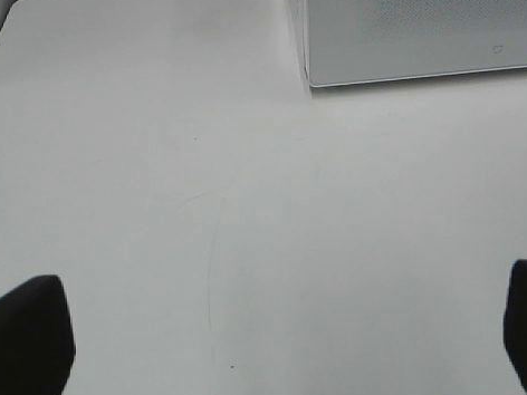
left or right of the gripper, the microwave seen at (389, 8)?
Right

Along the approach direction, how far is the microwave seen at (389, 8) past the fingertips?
15.3 inches

